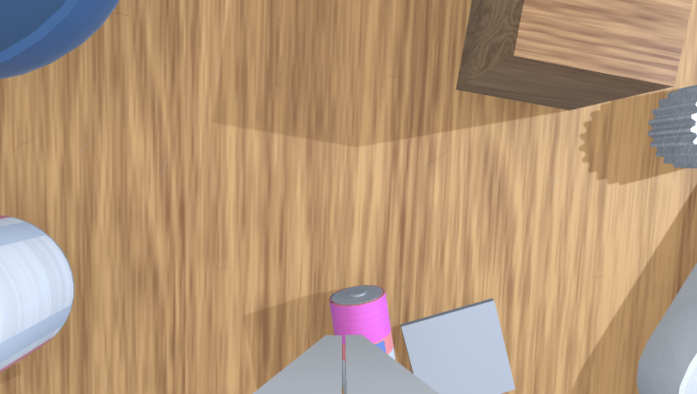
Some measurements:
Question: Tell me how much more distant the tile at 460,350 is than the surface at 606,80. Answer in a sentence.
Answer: Taking the surface at 606,80 as the reference, the tile at 460,350 is farther away by 2.2 inches.

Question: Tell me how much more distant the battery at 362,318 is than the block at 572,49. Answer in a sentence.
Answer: Taking the block at 572,49 as the reference, the battery at 362,318 is farther away by 1.4 inches.

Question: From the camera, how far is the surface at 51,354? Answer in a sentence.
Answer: Measured from the camera, the surface at 51,354 is 7.3 inches away.

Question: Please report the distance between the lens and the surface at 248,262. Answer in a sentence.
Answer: The distance from the camera to the surface at 248,262 is 7.4 inches.

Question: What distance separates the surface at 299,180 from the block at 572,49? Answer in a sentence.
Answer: The 3D distance between the surface at 299,180 and the block at 572,49 comes to 4.7 inches.

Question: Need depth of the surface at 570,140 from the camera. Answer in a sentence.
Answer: From the lens, the surface at 570,140 is about 7.6 inches away.

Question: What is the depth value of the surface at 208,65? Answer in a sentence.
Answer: As far as I can tell, the surface at 208,65 is 7.1 inches from the camera.

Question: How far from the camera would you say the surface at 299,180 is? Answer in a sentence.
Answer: From the viewpoint of this photo, the surface at 299,180 is 7.3 inches away.

